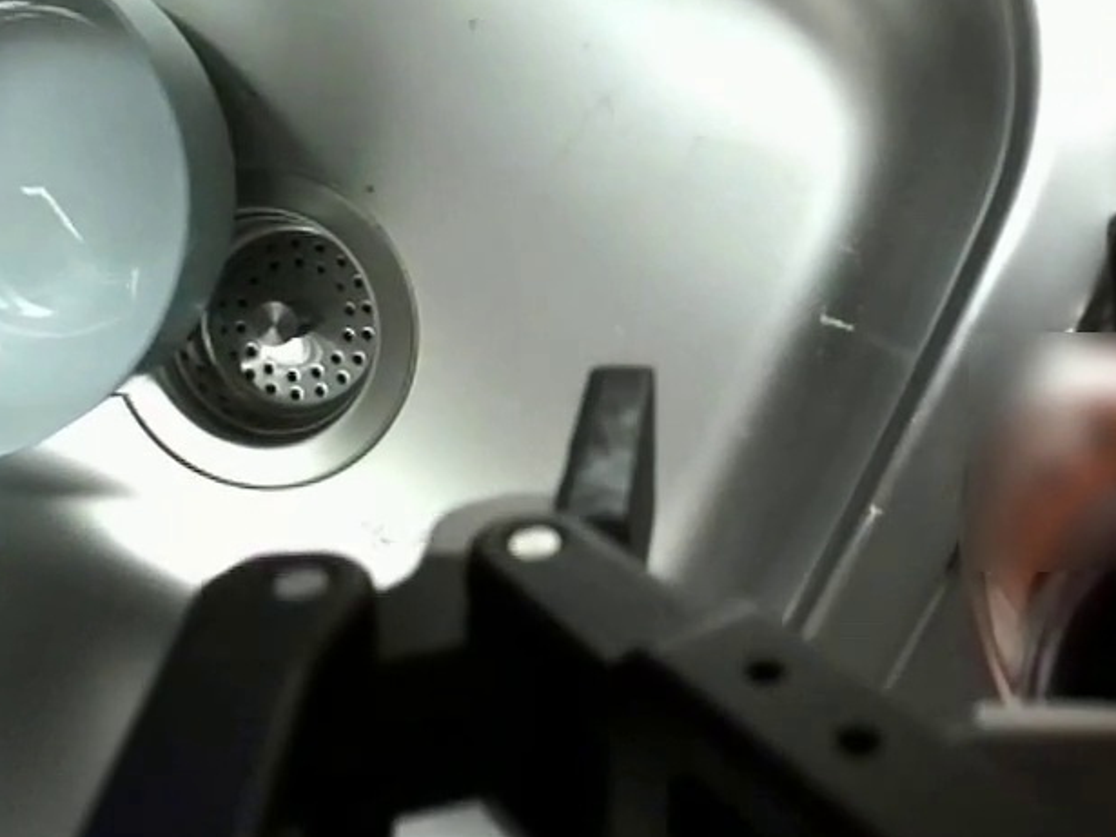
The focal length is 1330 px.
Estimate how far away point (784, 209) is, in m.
0.451
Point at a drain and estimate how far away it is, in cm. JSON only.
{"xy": [267, 402], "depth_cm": 49.3}
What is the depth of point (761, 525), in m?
0.450
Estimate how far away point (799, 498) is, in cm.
44.0
